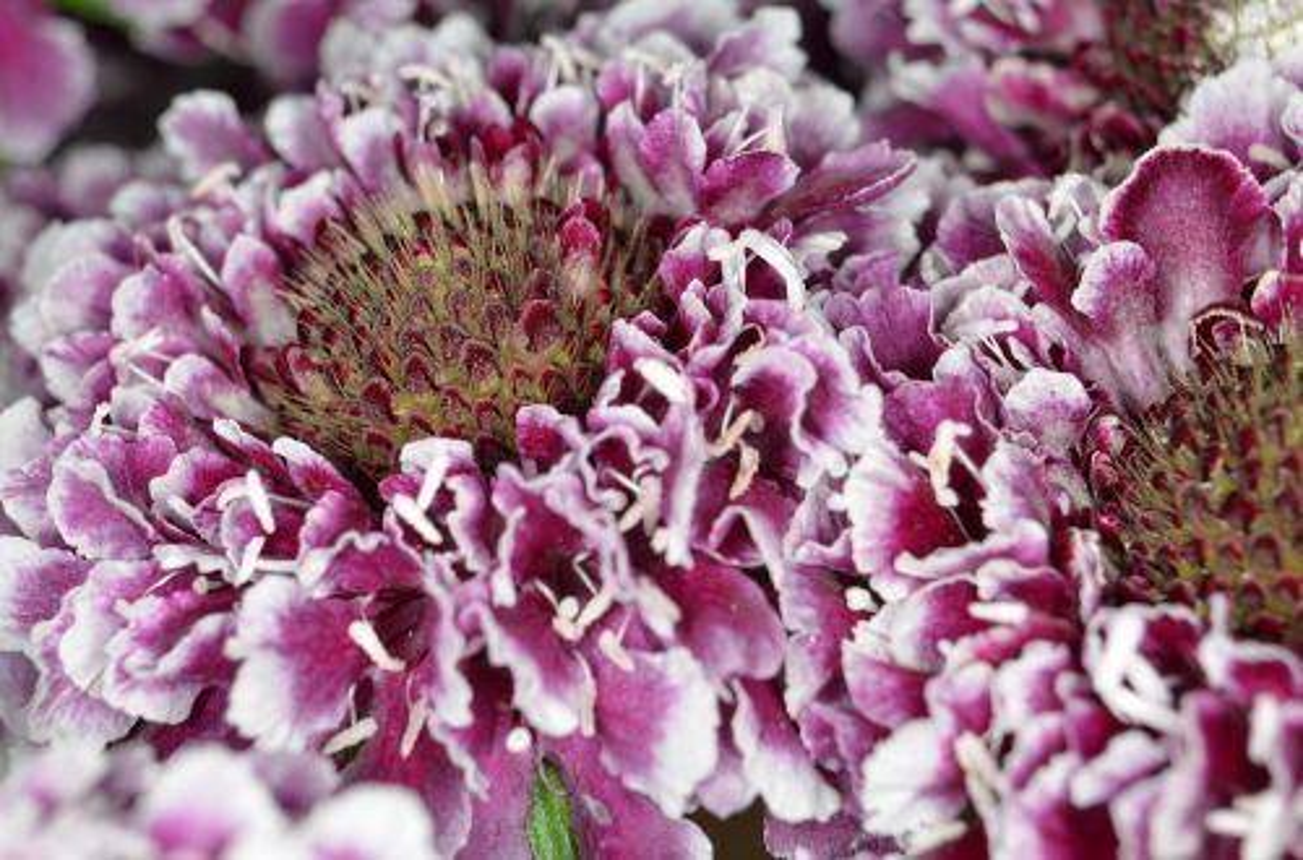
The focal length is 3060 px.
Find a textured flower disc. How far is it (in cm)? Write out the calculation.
Position in the image: (454, 316)
Endpoints: (261, 394), (652, 243)
Apparent size = sqrt((652 - 261)^2 + (394 - 243)^2) = 419 px
Real size: about 2.3 cm
Depth = focal length * real size / apparent size = 3060 * 2.3 / 419 = 16.8 cm
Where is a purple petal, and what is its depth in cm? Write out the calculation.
Position in the image: (1189, 233)
Endpoints: (1187, 368), (1189, 149)
Apparent size = sqrt((1189 - 1187)^2 + (368 - 149)^2) = 219 px
Real size: about 1.2 cm
Depth = focal length * real size / apparent size = 3060 * 1.2 / 219 = 16.8 cm
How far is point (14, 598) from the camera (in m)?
0.162
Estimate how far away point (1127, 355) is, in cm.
16.4
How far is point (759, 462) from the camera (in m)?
0.156
